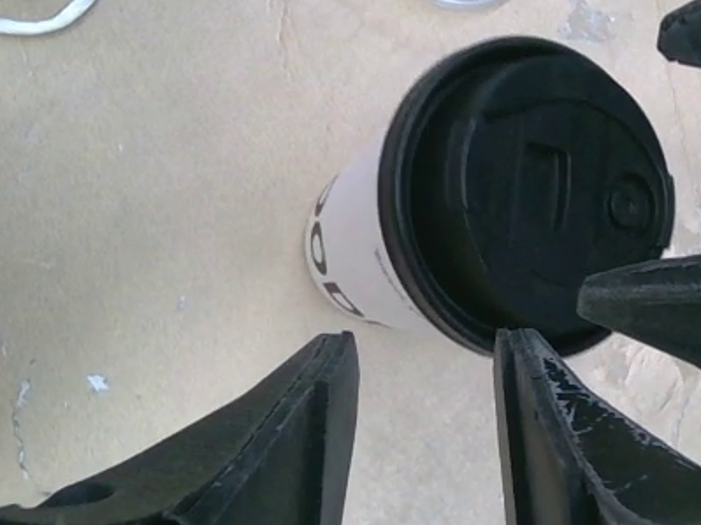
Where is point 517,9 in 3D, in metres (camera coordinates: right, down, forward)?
(0.079, -0.121, 0.347)

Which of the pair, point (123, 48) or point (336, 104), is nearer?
point (123, 48)

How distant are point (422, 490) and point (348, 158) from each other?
0.135 meters

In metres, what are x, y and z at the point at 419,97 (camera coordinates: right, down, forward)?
(0.018, -0.042, 0.188)

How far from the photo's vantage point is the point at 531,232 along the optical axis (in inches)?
7.07

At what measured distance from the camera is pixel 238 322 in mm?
287

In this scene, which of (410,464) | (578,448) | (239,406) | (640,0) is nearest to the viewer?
(578,448)

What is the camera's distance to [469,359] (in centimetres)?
31.5

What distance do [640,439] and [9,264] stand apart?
230 mm

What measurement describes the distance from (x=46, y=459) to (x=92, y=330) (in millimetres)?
42

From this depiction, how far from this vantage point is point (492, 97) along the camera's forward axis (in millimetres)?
177

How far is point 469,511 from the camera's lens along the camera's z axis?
12.08 inches

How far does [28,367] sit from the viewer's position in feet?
0.865

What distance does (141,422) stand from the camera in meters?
0.272

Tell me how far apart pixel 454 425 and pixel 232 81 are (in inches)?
6.38

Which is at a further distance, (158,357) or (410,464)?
(410,464)

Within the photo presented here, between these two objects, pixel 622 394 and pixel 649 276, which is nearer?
pixel 649 276

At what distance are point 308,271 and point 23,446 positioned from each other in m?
0.109

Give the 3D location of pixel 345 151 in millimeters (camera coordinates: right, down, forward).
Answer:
(-1, -45, 309)

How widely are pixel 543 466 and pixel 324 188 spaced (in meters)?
0.208

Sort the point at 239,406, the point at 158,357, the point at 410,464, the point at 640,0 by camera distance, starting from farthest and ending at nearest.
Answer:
1. the point at 640,0
2. the point at 410,464
3. the point at 158,357
4. the point at 239,406

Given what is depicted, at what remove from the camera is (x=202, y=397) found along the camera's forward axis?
280mm

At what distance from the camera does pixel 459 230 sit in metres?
0.175
